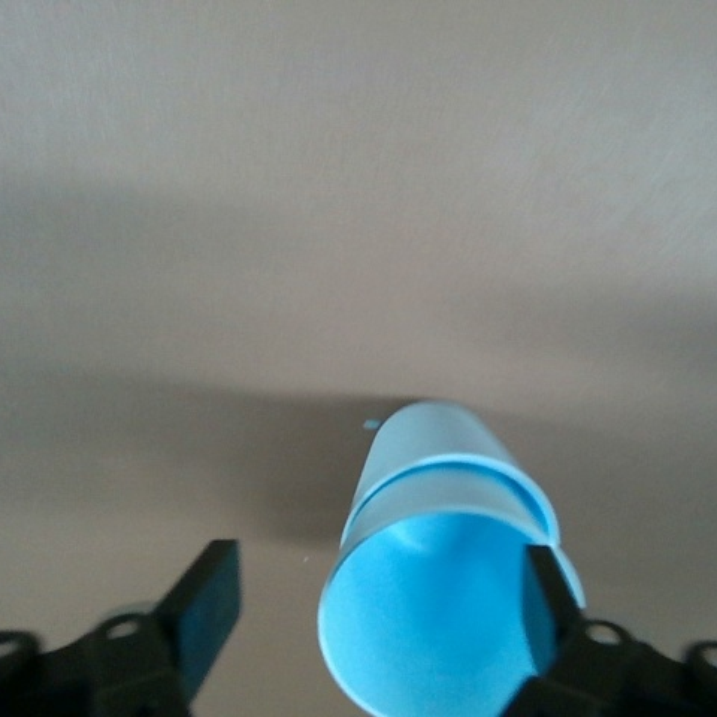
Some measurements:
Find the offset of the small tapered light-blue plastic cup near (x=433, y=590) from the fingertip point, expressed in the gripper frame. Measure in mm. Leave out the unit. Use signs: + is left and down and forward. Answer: [-17, +29, +54]
